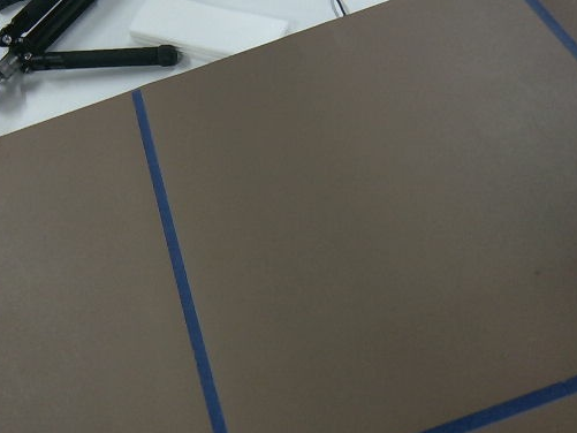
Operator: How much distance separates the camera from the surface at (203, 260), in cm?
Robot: ~45.1 cm
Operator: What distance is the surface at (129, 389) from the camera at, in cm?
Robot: ~40.2 cm
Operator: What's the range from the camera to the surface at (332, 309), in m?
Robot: ~0.413 m
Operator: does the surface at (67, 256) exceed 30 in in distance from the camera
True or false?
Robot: false
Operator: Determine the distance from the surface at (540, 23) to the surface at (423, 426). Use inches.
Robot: ~15.9 in
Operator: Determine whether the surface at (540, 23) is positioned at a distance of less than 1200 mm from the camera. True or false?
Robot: true
